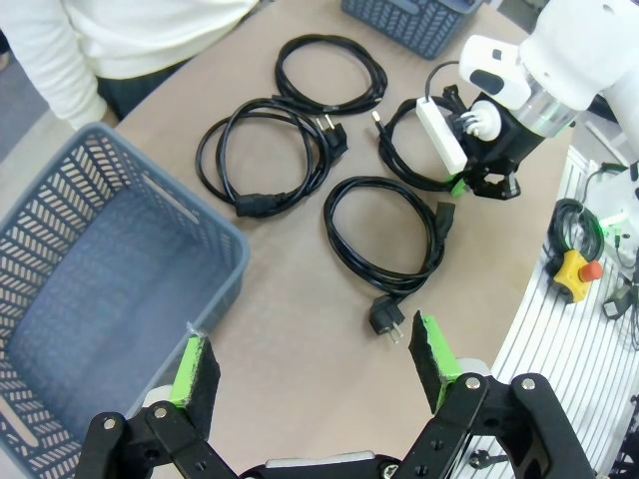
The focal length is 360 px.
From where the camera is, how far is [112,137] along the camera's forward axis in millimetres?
296

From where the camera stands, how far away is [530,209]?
19.60 inches

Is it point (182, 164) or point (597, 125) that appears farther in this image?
point (597, 125)

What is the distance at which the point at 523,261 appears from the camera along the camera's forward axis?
468mm

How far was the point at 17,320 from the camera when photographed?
328 mm

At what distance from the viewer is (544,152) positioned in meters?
0.543

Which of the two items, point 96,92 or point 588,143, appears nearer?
point 96,92

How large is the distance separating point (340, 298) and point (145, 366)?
0.236 metres

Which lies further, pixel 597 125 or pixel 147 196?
pixel 597 125

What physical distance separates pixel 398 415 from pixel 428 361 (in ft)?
1.020

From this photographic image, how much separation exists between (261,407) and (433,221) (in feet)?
1.001

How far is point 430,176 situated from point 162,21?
431 mm

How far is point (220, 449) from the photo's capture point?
342mm

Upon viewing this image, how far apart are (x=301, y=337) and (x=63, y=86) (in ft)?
1.533

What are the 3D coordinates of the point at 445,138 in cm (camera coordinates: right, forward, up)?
(11.3, 30.7, 9.7)

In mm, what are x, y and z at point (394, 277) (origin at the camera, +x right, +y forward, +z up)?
(84, 406, -37)

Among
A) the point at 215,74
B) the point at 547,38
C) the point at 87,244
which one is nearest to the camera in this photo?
the point at 547,38

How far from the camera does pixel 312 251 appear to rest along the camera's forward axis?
42.4cm

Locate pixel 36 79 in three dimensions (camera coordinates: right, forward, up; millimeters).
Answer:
(-386, 343, 225)

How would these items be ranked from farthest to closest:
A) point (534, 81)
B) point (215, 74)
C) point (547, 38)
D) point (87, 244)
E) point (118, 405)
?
point (215, 74), point (87, 244), point (118, 405), point (534, 81), point (547, 38)

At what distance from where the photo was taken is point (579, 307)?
62.8cm

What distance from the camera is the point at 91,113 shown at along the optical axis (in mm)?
455

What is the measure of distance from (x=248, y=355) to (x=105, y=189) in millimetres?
258
